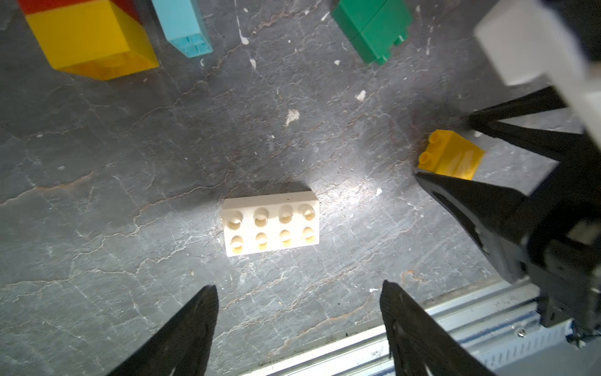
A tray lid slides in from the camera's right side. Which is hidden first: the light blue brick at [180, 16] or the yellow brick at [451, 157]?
The yellow brick.
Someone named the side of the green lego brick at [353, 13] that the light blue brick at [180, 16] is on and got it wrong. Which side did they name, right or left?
Right.
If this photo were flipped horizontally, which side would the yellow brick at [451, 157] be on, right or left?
Left.
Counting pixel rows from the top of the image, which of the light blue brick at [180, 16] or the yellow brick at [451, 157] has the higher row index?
The yellow brick.
